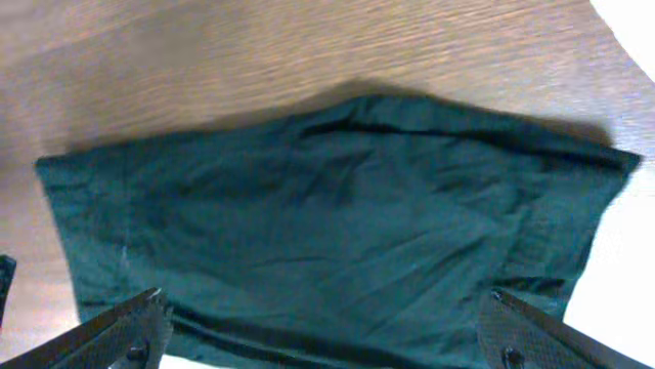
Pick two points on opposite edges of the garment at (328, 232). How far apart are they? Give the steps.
Real span ~ 55.7 cm
Edges: (59, 232), (594, 232)
Apparent span = 594 - 59 = 535 px
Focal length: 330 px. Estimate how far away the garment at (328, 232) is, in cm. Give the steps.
Distance from the camera = focal length * real span / apparent span = 330 * 55.7 / 535 = 34.4 cm
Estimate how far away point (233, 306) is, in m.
0.376
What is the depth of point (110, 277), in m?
0.408
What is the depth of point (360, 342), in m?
0.347
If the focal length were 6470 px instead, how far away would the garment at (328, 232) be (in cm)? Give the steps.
Distance from the camera = focal length * real span / apparent span = 6470 * 55.7 / 535 = 673.6 cm
